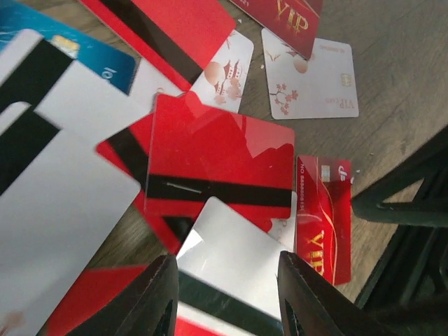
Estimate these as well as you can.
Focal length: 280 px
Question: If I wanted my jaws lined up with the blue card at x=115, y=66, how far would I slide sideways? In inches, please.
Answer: Left: 1.9 inches

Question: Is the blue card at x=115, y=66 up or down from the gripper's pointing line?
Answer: Up

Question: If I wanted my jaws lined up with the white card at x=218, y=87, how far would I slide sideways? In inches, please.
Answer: Left: 0.2 inches

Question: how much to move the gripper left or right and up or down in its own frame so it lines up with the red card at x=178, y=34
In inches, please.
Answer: Left: 0.9 inches / up: 3.0 inches

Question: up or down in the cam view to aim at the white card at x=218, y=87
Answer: Up

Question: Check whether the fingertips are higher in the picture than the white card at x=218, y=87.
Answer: No

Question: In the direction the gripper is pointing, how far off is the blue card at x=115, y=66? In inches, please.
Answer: 2.0 inches

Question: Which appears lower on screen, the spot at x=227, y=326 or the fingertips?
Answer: The spot at x=227, y=326

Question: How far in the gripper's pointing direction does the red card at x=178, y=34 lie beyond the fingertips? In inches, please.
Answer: 2.9 inches

